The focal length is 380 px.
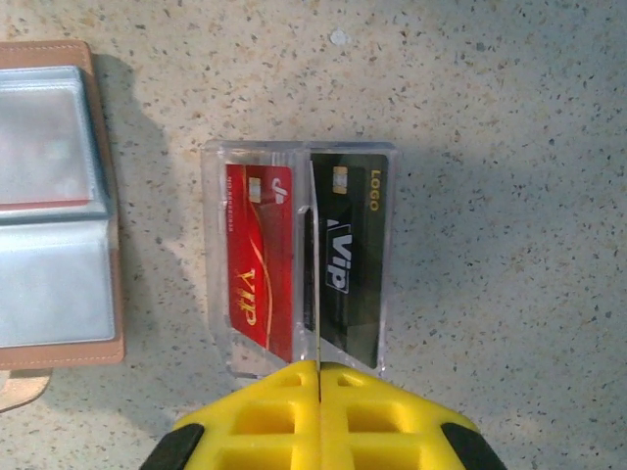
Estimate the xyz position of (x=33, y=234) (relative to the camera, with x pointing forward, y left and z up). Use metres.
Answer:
(0.187, 0.139, 0.002)

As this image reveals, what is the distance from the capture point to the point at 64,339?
0.632 feet

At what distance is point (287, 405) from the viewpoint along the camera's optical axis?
0.070 meters

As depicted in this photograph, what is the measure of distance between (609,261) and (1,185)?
12.72 inches

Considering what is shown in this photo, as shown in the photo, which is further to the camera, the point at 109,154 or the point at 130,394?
the point at 130,394

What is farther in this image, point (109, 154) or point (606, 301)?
point (606, 301)

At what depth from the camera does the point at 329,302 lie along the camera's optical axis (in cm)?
16.8

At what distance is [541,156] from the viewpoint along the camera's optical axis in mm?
203

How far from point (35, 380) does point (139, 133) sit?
0.150m

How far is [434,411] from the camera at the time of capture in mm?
66

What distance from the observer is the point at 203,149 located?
0.191 m

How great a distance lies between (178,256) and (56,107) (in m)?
0.090

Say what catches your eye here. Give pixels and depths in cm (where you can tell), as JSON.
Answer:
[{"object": "small clear plastic box", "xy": [217, 162]}, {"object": "speckled stone-like table", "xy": [490, 147], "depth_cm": 20.1}, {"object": "dark credit card", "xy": [355, 257], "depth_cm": 15.4}, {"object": "glossy red credit card", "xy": [260, 258], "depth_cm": 17.5}]

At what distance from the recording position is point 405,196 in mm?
204

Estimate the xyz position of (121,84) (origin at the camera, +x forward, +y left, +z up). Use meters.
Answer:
(0.186, 0.095, 0.076)

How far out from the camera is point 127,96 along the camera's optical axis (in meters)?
0.188

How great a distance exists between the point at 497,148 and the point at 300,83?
108 mm
